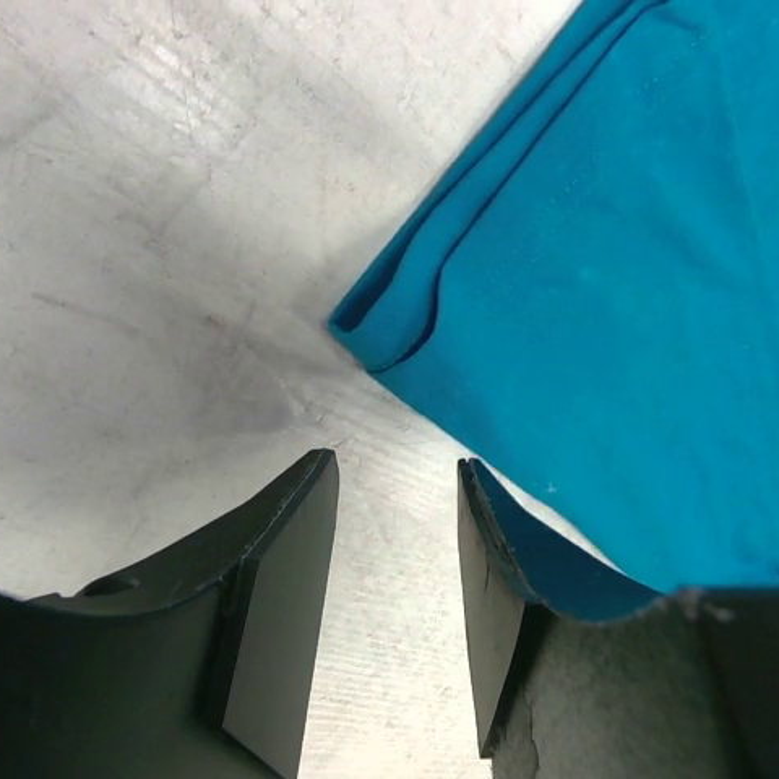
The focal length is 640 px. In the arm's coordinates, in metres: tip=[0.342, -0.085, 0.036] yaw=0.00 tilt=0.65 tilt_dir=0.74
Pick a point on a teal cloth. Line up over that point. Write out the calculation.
Teal cloth: at (658, 296)
Spot straight below the gripper: (355, 429)
Gap right in the image ≈ 0.102 m
Gap up in the image ≈ 0.022 m
Image right, in the arm's axes = (cos(yaw), sin(yaw)) = (cos(0.00), sin(0.00)) = (1.000, 0.000)
Image up, in the arm's axes = (-sin(yaw), cos(yaw)) = (0.000, 1.000)
Move = gap right × image right + gap up × image up = 0.102 × (1.000, 0.000) + 0.022 × (0.000, 1.000) = (0.102, 0.022) m
Target = tip + move = (0.342, -0.085) + (0.102, 0.022) = (0.444, -0.063) m
Length of the move = √(0.102² + 0.022²) = 0.104 m
Lined up before the move (within 0.02 m)? 0.104 ≥ 0.02, so no
